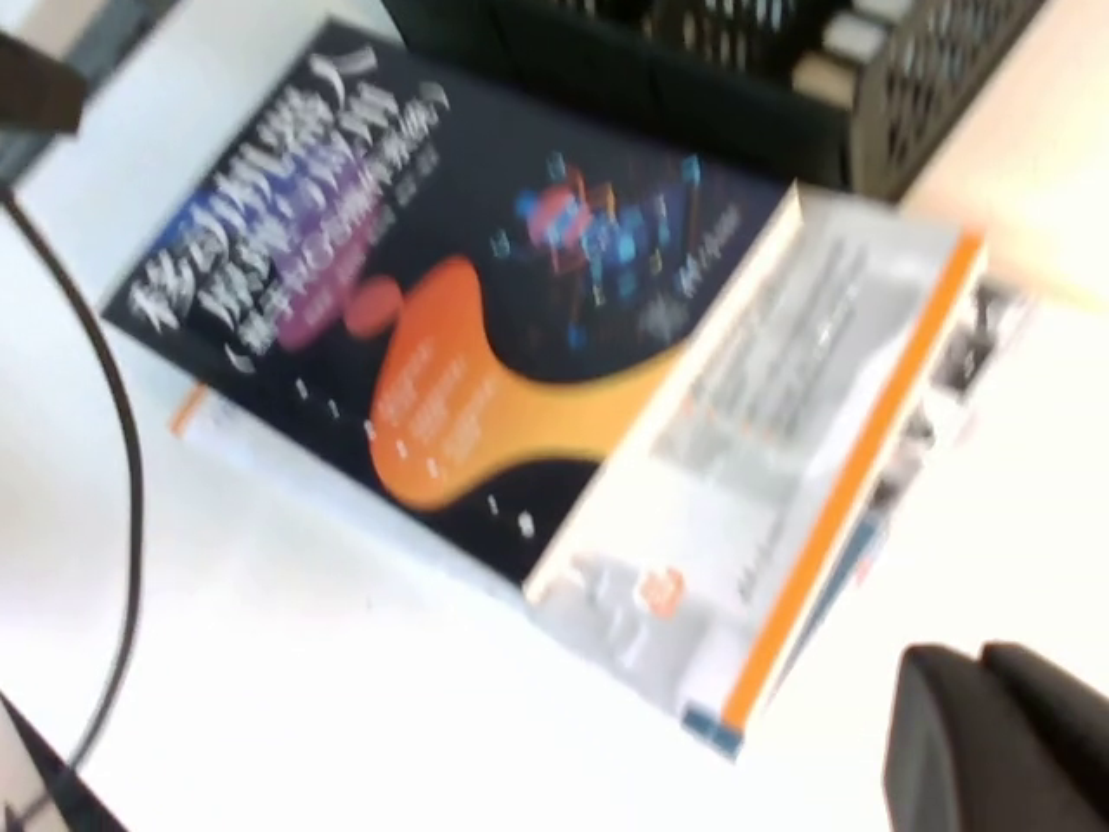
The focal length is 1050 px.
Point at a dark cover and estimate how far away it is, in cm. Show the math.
Location: (441, 276)
Edge pixels: (315, 451), (539, 105)
Span in pixels = √((539 - 315)² + (451 - 105)²) = 412 px
Real span ≈ 16.0 cm
Distance from the camera = focal length · real span / span in pixels = 1050 · 16.0 / 412 = 40.8 cm
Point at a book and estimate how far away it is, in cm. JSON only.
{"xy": [579, 342], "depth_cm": 36.7}
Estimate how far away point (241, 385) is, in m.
0.405
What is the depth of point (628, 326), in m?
0.363
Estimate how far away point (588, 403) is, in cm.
35.7
